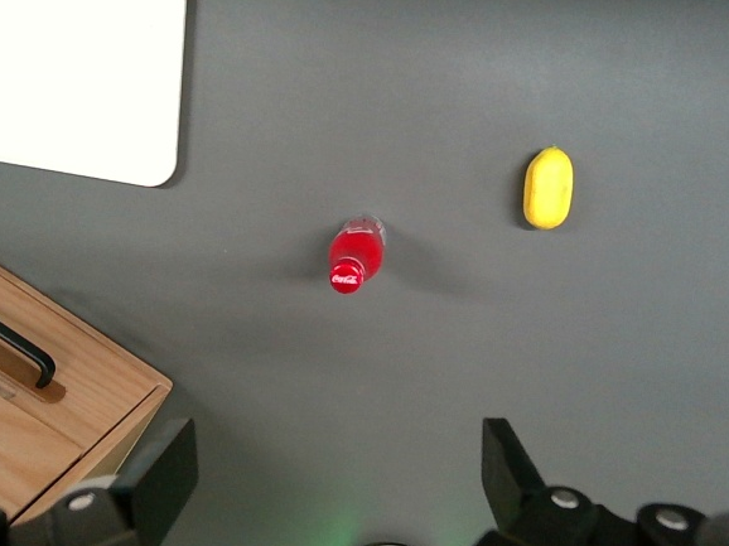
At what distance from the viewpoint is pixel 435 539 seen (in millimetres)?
685

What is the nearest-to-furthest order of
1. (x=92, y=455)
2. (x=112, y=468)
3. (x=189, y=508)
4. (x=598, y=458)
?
1. (x=92, y=455)
2. (x=112, y=468)
3. (x=598, y=458)
4. (x=189, y=508)

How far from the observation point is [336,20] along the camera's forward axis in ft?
1.694

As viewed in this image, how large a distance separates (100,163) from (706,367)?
776mm

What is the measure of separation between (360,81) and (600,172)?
0.946ft

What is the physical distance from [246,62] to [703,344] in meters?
0.634

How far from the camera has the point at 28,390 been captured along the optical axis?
1.621 ft

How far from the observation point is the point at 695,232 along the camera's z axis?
55.3cm

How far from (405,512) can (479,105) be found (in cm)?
54.1

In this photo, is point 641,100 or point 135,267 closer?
point 641,100

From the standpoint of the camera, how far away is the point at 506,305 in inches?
23.21

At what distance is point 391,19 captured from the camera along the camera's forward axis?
0.513 metres

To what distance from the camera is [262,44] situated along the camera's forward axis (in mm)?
527

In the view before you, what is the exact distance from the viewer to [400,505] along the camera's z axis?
2.211 feet

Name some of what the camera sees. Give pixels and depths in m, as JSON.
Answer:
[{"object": "tray", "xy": [68, 67], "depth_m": 0.545}]

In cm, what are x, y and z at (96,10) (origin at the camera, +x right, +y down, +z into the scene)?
(-29.7, -29.1, 52.7)

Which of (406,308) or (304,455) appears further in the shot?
(304,455)

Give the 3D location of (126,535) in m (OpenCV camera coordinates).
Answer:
(-0.040, 0.044, 0.082)
